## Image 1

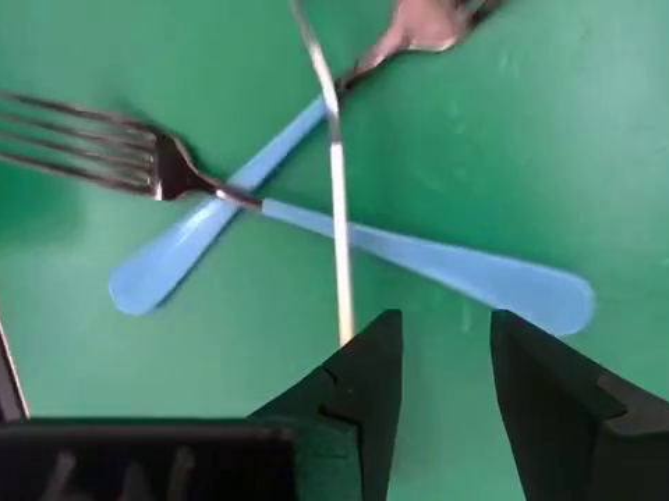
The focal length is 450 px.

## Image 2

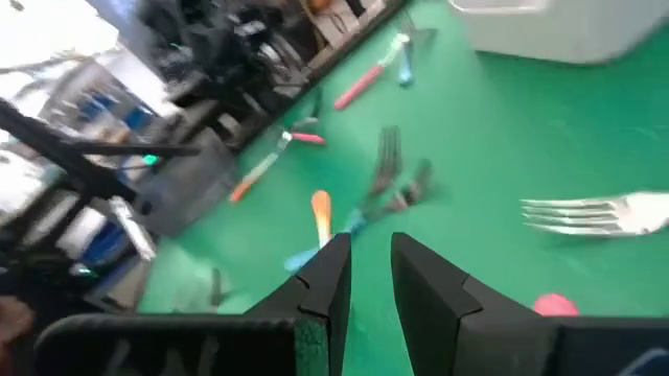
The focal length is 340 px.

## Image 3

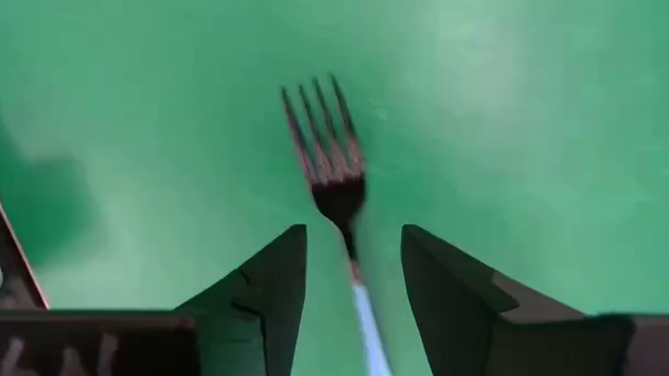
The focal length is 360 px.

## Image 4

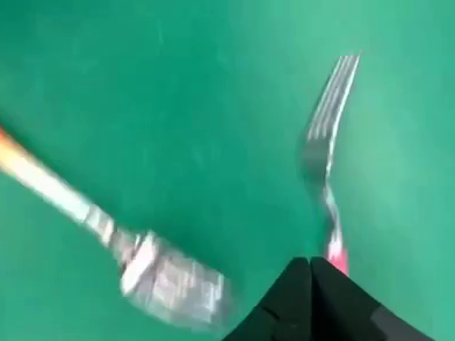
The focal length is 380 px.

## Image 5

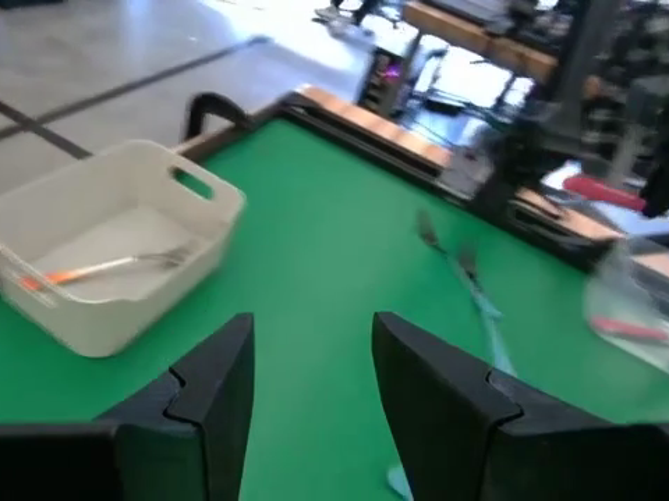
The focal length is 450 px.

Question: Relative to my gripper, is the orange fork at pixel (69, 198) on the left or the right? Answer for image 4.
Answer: Left.

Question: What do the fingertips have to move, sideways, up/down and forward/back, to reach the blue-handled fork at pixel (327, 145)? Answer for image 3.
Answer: 8 mm to the left, 20 mm up, 38 mm forward.

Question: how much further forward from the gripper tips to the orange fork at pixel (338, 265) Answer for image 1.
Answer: 35 mm.

